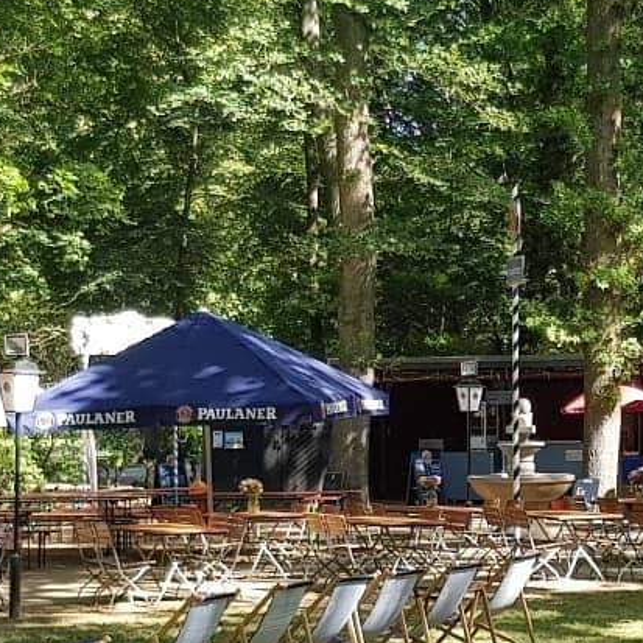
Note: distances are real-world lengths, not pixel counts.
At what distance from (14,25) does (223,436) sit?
711 cm

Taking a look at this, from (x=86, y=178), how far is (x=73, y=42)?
4898mm

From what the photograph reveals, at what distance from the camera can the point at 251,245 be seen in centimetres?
3495

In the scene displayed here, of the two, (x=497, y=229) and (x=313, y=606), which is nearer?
(x=313, y=606)

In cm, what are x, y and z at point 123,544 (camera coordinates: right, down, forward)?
(-199, 226, 1775)

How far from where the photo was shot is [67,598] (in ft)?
52.2

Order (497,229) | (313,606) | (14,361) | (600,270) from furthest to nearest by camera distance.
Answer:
(497,229), (600,270), (14,361), (313,606)

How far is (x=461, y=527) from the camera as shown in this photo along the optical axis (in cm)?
1688

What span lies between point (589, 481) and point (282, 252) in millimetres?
13329

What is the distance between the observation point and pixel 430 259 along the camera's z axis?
32.2m

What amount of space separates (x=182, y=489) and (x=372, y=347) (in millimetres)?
3546

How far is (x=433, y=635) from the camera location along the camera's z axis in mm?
10988

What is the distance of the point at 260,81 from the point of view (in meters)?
21.9

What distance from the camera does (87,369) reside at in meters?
17.5

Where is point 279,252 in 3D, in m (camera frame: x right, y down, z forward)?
(-0.79, -1.31, 33.26)

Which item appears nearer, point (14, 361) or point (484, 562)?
point (484, 562)

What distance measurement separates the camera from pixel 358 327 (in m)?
23.4

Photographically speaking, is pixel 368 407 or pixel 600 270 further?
pixel 600 270

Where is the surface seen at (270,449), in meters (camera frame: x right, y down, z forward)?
(-0.80, 2.00, 27.31)

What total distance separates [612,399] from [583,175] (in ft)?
9.96

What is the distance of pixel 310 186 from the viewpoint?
33.8m

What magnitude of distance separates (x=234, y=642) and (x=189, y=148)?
25.4 m

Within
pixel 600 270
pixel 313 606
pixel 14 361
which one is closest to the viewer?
pixel 313 606
